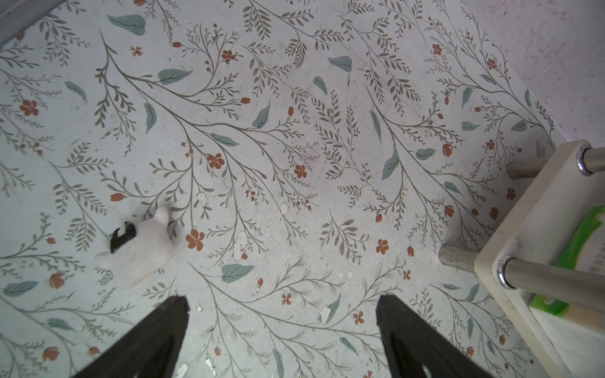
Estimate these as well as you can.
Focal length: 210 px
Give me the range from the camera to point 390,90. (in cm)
26.0 cm
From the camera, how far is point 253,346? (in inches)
8.2 in
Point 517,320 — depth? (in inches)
8.0 in
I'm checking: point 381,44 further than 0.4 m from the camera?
No
